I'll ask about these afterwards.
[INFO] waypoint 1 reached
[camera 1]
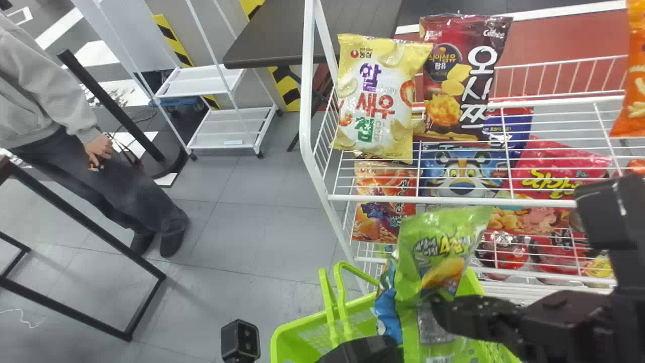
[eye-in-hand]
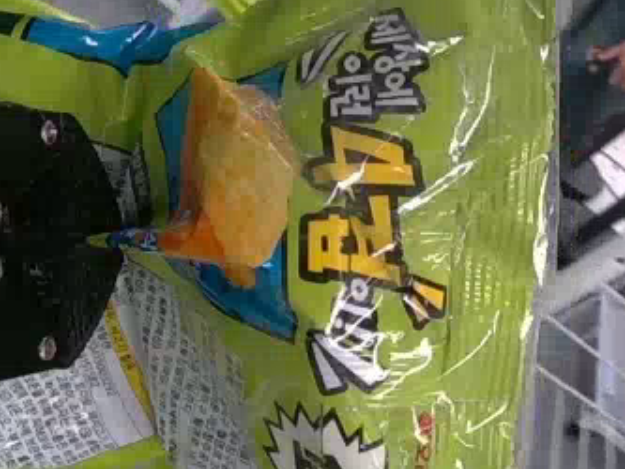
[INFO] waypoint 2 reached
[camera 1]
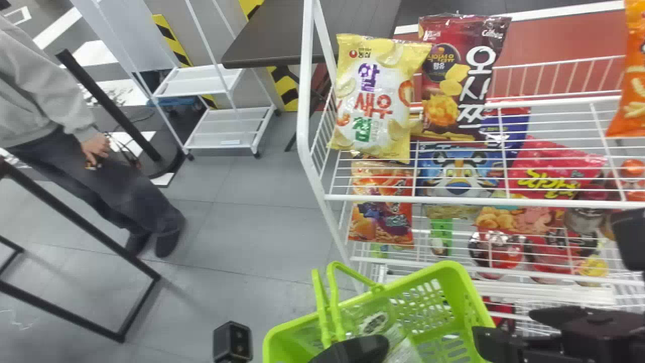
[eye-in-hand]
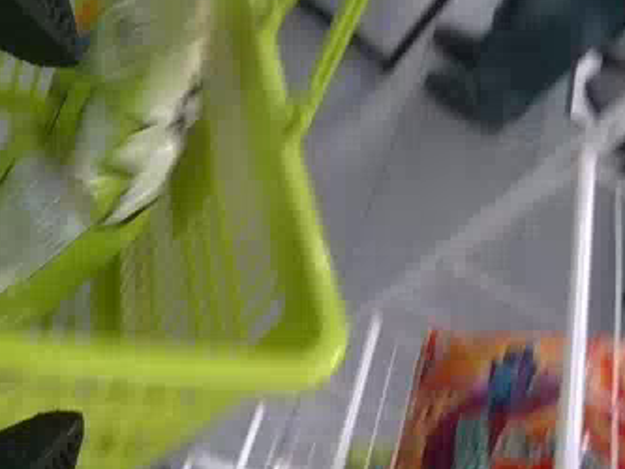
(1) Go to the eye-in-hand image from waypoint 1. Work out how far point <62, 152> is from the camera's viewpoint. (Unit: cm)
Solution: 14.3 cm
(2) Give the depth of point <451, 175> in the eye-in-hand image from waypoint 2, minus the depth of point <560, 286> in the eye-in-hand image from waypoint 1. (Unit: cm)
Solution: 141.0 cm
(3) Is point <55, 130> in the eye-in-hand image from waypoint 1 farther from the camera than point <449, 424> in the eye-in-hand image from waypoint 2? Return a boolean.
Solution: false
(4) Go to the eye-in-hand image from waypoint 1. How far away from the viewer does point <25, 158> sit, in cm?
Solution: 13.6 cm
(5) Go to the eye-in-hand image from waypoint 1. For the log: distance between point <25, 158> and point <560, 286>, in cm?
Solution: 37.3 cm
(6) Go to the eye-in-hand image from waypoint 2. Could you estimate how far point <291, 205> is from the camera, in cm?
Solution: 28.4 cm
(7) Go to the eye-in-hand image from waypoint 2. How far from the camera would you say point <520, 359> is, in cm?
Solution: 60.0 cm
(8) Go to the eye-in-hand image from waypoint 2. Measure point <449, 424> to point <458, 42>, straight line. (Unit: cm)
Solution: 160.4 cm
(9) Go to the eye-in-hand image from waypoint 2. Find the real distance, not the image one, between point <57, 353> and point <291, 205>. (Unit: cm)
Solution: 11.0 cm
